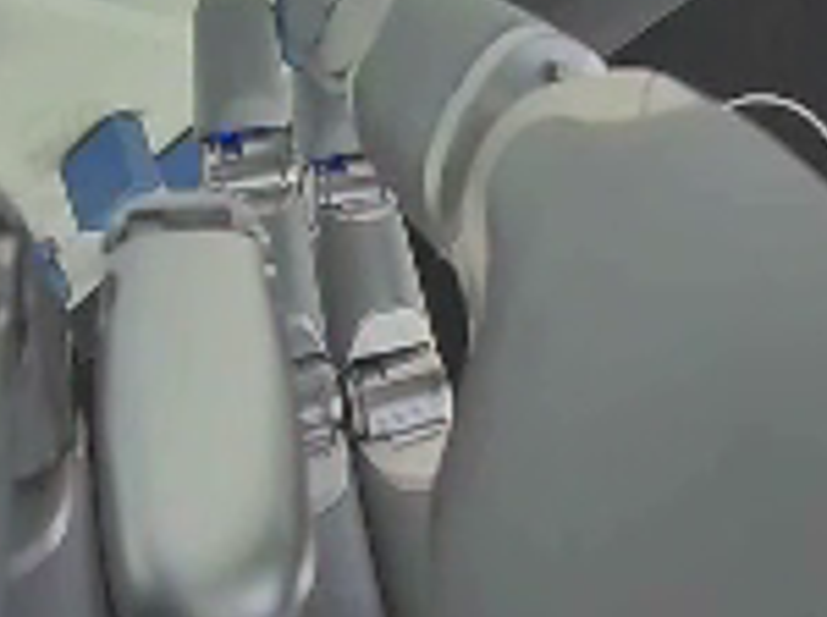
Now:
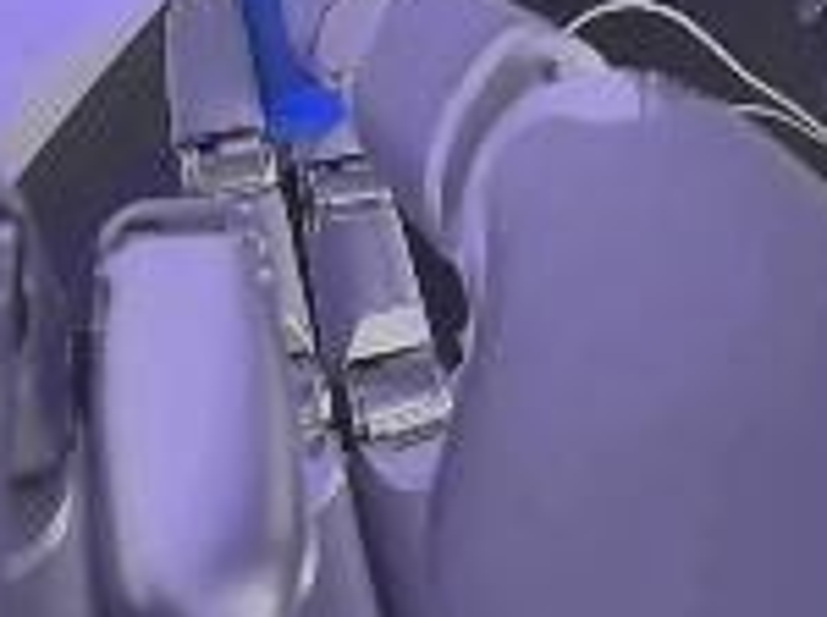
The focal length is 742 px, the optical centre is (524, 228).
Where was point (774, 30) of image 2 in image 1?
out of view
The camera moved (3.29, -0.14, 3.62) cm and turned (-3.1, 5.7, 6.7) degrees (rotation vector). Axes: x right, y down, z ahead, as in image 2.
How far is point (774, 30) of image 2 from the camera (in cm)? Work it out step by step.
In image 1: out of view, so can't triangulate
Depth ≈ 62.0 cm
